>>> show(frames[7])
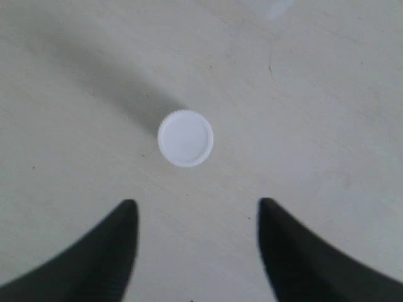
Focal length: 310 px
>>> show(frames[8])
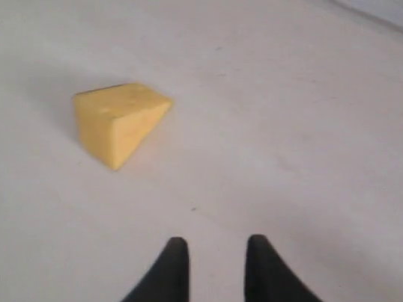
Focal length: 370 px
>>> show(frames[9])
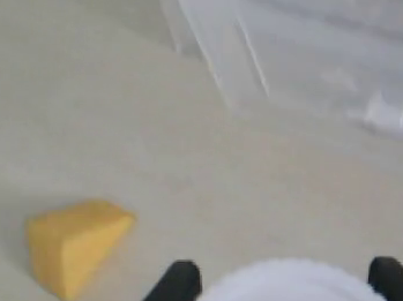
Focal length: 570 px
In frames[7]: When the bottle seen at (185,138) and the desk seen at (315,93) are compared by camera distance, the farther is the desk.
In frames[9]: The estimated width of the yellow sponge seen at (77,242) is 2.1 inches.
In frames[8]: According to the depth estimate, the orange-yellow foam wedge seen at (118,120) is 9.3 inches from the camera.
